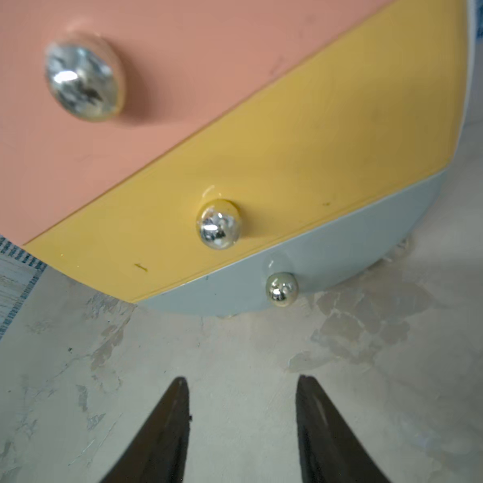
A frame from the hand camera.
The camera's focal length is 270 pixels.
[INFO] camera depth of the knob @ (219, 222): 11.2 cm
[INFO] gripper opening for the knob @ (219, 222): 1.9 cm
